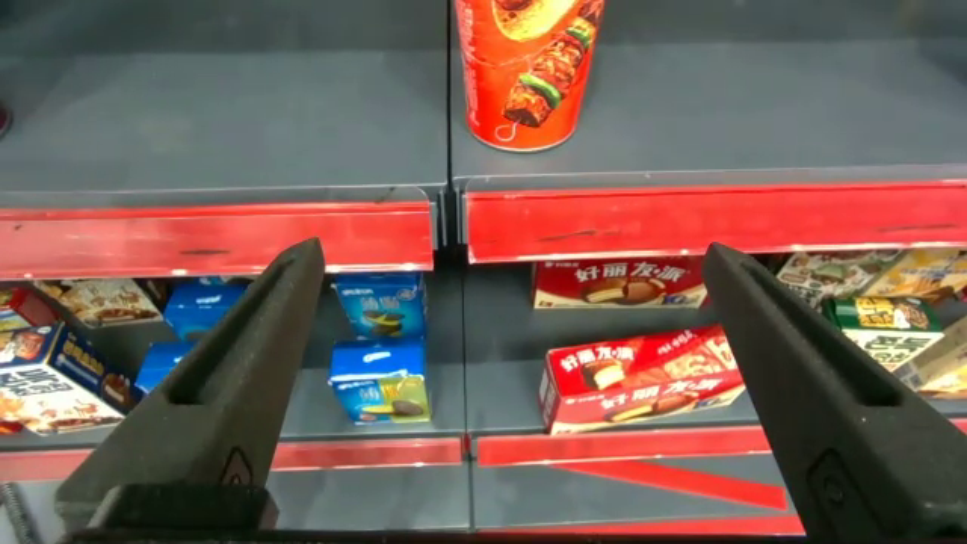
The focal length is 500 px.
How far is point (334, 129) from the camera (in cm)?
30.3
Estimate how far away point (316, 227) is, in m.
0.274
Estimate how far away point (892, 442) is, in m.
0.070
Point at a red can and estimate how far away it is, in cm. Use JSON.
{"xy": [522, 67], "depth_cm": 25.0}
